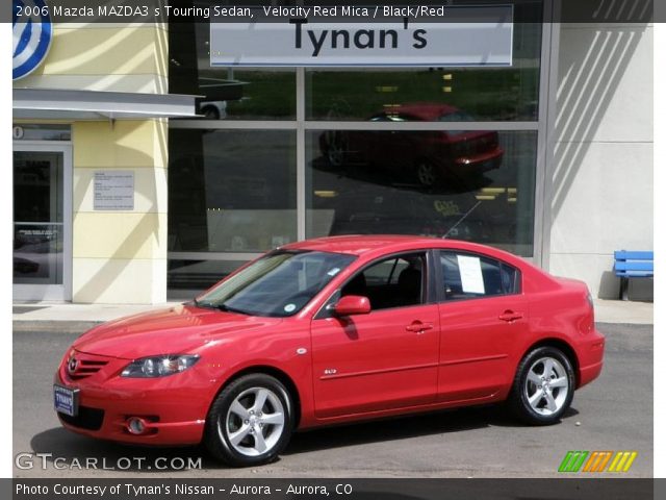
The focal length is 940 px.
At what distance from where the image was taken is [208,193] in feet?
53.0

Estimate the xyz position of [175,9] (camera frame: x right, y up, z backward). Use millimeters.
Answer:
(-2638, 4014, -15742)

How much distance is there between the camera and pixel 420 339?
23.7 ft

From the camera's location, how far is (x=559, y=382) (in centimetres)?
796

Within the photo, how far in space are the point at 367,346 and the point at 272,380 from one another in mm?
824

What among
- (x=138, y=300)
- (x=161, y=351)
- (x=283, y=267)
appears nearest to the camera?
(x=161, y=351)

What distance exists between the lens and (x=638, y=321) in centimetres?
1337

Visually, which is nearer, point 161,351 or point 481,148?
point 161,351

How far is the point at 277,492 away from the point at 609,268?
1122cm

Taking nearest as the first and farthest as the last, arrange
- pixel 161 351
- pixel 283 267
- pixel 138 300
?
pixel 161 351, pixel 283 267, pixel 138 300

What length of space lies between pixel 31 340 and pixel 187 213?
4.65 m

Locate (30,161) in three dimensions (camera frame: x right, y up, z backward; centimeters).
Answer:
(-480, 140, -1495)

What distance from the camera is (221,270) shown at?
16062 mm

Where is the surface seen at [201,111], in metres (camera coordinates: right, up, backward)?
(-2.22, 2.33, -15.89)

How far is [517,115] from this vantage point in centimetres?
1578

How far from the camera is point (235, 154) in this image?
16016 mm

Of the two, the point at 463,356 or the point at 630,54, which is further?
the point at 630,54

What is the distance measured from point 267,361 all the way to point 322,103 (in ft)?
32.3

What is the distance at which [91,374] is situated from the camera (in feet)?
21.2

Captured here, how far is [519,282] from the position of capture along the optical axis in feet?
26.1

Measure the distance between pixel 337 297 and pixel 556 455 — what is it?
2.05 m

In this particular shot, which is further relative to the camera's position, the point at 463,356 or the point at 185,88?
the point at 185,88

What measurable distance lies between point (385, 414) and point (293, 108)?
9421 mm
